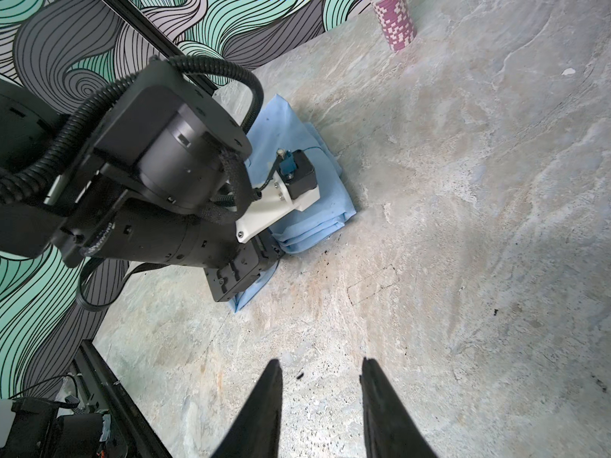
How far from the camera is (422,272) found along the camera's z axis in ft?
0.750

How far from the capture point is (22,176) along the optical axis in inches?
5.13

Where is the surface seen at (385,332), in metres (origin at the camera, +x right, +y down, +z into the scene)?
(0.072, 0.087, 0.230)

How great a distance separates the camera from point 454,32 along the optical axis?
312 mm

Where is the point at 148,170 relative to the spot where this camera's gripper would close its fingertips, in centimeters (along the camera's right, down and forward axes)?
(-9.5, -8.1, 6.0)

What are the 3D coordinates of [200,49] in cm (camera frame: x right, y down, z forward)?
(-28.8, -46.6, 72.1)

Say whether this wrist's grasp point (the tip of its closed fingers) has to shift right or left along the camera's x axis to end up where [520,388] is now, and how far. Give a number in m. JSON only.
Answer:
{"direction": "right", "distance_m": 0.137}

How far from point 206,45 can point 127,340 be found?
696 millimetres

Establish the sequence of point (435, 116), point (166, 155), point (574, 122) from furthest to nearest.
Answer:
point (435, 116) → point (574, 122) → point (166, 155)

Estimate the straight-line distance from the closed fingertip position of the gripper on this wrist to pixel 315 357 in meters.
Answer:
0.184

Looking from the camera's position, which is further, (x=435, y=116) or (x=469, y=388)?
(x=435, y=116)

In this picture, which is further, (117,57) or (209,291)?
(117,57)

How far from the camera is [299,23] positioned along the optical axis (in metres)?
0.553

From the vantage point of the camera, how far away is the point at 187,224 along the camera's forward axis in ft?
0.667

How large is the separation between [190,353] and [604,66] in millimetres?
549

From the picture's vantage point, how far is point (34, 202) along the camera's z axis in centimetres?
13.5

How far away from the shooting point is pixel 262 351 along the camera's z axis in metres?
0.309

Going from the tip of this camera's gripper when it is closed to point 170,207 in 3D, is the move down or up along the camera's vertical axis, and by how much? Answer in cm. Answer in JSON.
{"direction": "up", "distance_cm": 6.2}

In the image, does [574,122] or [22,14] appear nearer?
[574,122]

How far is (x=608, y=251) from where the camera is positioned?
160 mm

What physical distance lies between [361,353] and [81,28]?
88.4cm

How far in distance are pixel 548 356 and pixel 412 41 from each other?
1.246 feet

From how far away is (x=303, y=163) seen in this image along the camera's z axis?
24.2 centimetres

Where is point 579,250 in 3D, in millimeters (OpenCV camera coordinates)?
(192, 14, 169)

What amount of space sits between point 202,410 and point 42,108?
0.329 metres

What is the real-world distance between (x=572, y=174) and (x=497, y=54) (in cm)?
15.8

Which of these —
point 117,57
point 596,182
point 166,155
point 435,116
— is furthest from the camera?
point 117,57
